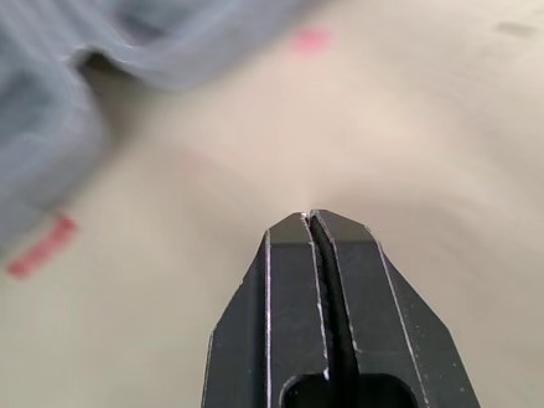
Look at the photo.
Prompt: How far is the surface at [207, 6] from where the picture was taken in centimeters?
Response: Approximately 10.4 centimetres

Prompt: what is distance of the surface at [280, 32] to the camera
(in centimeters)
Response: Approximately 12.0 centimetres

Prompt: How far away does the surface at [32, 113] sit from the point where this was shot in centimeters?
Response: Approximately 11.5 centimetres

